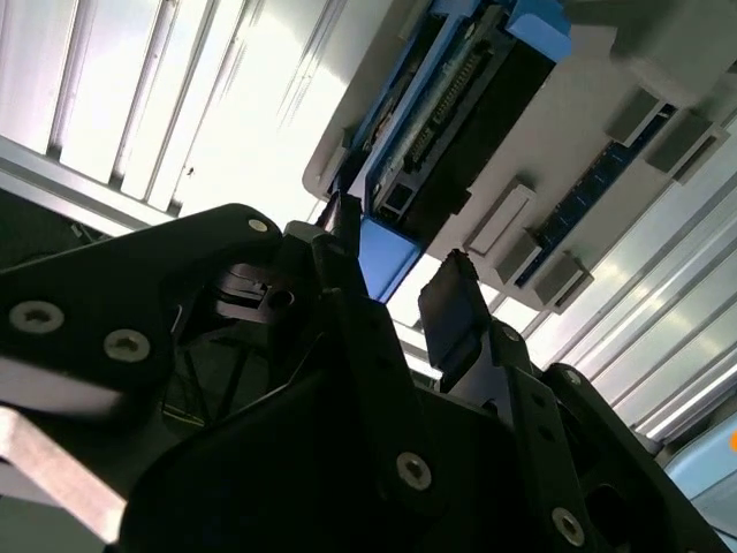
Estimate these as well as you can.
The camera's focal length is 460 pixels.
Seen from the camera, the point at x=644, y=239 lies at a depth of 325 mm.
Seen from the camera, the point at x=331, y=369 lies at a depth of 84 mm.
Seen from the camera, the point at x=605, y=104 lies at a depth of 271 mm.
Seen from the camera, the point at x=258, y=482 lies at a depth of 61 mm.
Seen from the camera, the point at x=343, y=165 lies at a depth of 258 mm.
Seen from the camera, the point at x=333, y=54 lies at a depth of 264 mm.
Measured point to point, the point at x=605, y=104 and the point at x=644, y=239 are 109 mm apart.
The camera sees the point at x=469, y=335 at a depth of 123 mm.
